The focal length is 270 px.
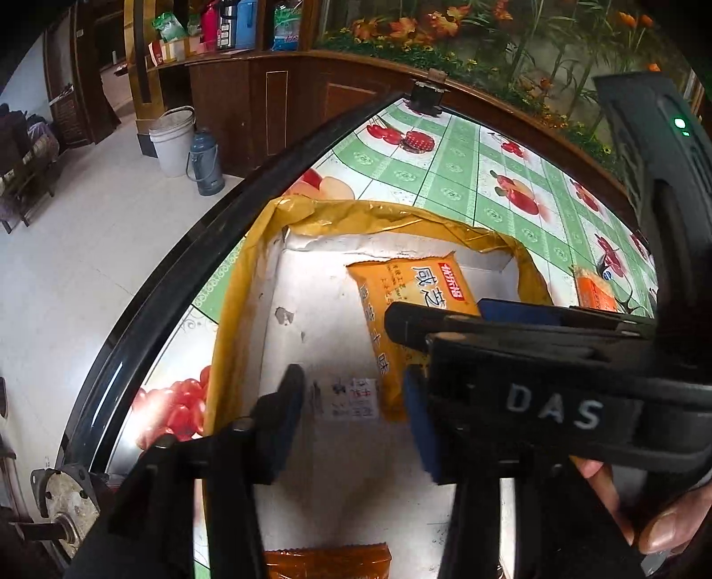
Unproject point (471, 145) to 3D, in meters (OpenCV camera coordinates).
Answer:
(0.189, -0.249, 0.361)

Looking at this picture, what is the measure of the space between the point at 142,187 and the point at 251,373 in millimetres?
1898

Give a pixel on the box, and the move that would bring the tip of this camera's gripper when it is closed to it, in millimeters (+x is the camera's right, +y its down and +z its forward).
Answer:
(392, 214), offset (25, -89, 38)

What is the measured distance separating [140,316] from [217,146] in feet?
4.92

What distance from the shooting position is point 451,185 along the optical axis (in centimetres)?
27.4

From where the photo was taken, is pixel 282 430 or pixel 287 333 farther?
pixel 287 333

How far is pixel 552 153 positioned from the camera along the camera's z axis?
838 mm

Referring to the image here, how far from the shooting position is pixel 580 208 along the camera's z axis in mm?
350

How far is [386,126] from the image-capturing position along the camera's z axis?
332 mm

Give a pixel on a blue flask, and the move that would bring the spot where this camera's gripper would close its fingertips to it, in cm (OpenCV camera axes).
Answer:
(204, 165), offset (-77.2, -73.0, 101.0)

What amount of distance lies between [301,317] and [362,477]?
9.7 centimetres

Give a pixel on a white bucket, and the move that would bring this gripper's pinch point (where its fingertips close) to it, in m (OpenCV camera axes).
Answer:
(171, 139), offset (-1.053, -0.961, 0.982)

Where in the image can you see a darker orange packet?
[325,561]

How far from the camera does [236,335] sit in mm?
108

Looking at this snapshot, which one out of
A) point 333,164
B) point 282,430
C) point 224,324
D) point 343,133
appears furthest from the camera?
point 343,133

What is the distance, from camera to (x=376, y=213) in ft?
0.55

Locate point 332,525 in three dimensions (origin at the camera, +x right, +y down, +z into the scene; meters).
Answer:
(-0.011, 0.114, 0.103)

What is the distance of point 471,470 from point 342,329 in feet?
0.38

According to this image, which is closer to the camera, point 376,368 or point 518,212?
point 376,368

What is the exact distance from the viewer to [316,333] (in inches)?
6.17

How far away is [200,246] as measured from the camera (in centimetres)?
17.1
